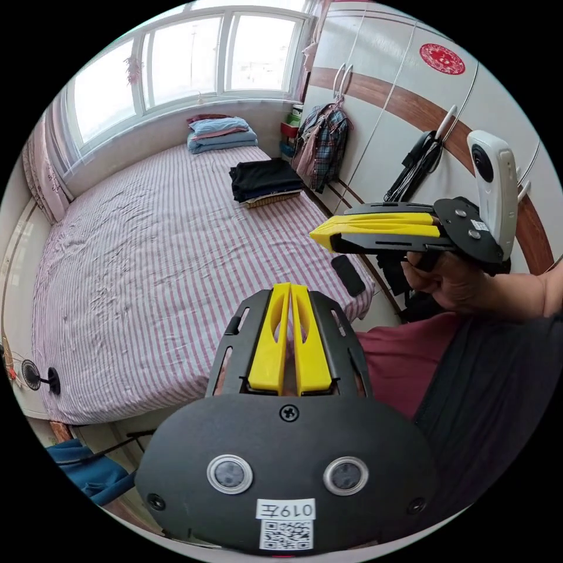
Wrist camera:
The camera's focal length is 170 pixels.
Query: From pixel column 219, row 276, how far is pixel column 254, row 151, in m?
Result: 1.258 metres
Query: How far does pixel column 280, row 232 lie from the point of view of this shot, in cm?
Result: 83.2 centimetres
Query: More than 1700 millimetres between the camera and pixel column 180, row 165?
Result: no
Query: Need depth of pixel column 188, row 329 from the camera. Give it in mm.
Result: 596 millimetres
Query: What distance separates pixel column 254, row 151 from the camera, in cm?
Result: 118.8 centimetres
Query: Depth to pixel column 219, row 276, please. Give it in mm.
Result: 706 millimetres
